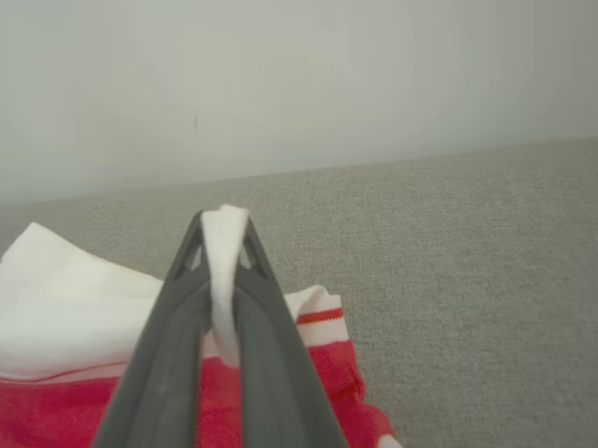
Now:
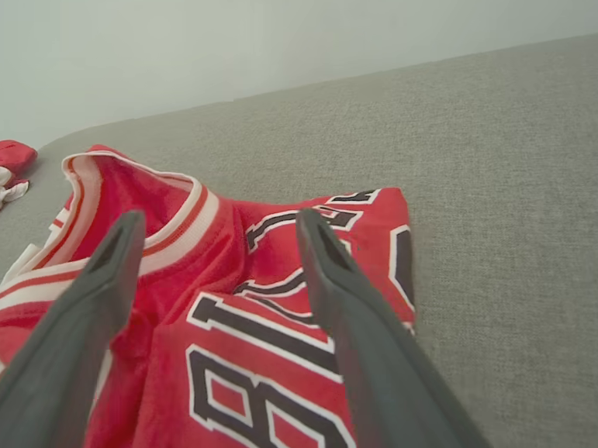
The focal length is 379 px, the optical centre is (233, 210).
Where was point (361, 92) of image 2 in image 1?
[110, 238]
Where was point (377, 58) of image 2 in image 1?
[177, 169]
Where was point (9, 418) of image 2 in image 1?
on the gripper
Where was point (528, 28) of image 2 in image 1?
[303, 151]
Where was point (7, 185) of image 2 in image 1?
out of view
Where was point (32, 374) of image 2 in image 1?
on the gripper
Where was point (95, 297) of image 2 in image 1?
on the gripper
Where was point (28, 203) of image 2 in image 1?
out of view
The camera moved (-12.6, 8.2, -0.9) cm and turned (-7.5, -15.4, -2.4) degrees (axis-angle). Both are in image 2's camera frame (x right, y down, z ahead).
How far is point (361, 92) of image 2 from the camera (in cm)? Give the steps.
In image 1: (110, 238)
Lens distortion: small
Corrected for the turn = (110, 238) rotated by (7.5, 15.4, 2.4) degrees = (216, 185)
Shift in x = 216 − 361 = -145 px
Pixels from centre = 216 − 233 = -17 px
Depth = (focal length × move right − pixels from centre × move ahead) / shift = (379 × (-12.6) − (-17) × (-0.9)) / (-145) = (-4775.4 − 15.3) / (-145) = -4790.7 / (-145) = 33.0 cm
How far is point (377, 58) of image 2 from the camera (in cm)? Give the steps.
In image 1: (177, 169)
Lens distortion: small
Corrected for the turn = (177, 169) rotated by (7.5, 15.4, 2.4) degrees = (282, 117)
Shift in x = 282 − 377 = -95 px
Pixels from centre = 282 − 233 = 49 px
Depth = (focal length × move right − pixels from centre × move ahead) / shift = (379 × (-12.6) − 49 × (-0.9)) / (-95) = (-4775.4 − (-44.1)) / (-95) = -4731.3 / (-95) = 49.8 cm
